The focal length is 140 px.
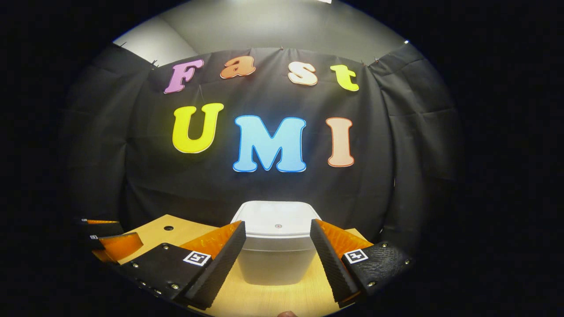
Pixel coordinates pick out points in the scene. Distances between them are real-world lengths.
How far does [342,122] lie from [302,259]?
73.2 centimetres

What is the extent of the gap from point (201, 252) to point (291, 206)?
0.331 metres

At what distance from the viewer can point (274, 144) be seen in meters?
0.643

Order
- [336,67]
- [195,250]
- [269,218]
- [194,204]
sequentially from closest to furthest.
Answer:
1. [195,250]
2. [269,218]
3. [194,204]
4. [336,67]

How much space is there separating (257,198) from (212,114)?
0.536m

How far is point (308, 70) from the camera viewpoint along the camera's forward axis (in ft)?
2.216

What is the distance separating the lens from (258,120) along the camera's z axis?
0.639 meters

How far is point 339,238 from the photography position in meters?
0.097

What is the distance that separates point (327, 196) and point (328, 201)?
0.034 m

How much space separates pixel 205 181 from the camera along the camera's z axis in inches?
24.50

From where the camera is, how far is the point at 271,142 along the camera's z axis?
64.1 centimetres

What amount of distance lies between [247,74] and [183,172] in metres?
0.713

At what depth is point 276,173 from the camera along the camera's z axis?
656 millimetres

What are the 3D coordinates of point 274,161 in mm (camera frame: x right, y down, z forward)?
(-24, -2, 649)

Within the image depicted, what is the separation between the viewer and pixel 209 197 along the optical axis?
0.627m

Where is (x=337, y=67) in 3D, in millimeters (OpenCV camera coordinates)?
(399, -740, 686)

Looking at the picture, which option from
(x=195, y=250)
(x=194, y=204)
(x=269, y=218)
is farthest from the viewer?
(x=194, y=204)

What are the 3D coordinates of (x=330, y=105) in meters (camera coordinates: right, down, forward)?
(0.286, -0.356, 0.684)

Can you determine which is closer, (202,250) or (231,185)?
(202,250)

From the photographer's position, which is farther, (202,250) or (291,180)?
(291,180)

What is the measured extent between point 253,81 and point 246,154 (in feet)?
1.553

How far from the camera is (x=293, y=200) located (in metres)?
0.667

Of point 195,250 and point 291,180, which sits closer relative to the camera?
point 195,250
